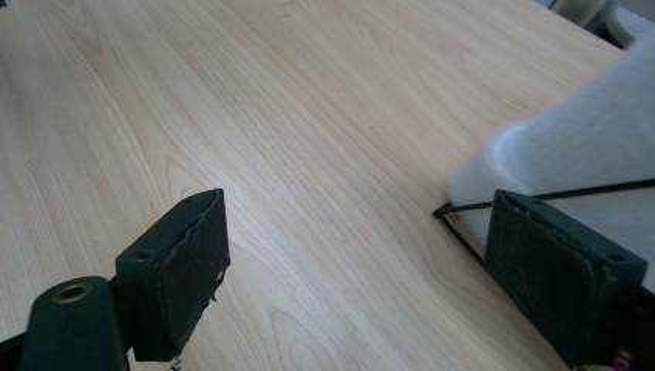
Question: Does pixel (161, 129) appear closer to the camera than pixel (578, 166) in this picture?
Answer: no

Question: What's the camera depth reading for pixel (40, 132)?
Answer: ~23.2 cm

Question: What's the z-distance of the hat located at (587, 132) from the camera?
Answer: ~13.8 cm

